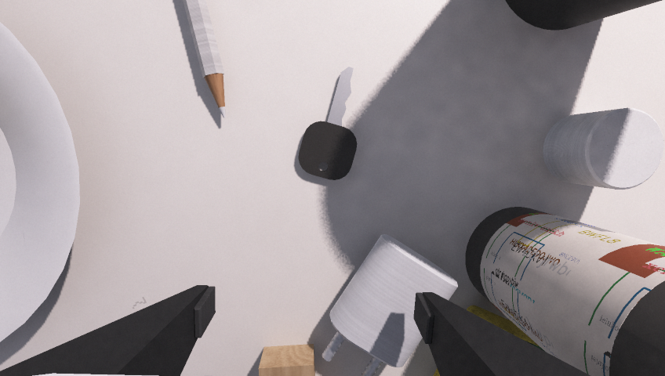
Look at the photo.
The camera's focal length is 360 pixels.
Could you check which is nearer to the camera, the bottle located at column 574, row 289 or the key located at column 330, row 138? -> The bottle
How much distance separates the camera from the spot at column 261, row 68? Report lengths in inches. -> 5.8 in
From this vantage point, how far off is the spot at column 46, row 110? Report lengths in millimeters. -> 130 mm
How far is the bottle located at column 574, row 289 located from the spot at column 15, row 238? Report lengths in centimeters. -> 19.6 cm
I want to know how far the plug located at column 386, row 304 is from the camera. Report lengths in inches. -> 5.4 in
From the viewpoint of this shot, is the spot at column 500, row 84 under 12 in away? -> Yes
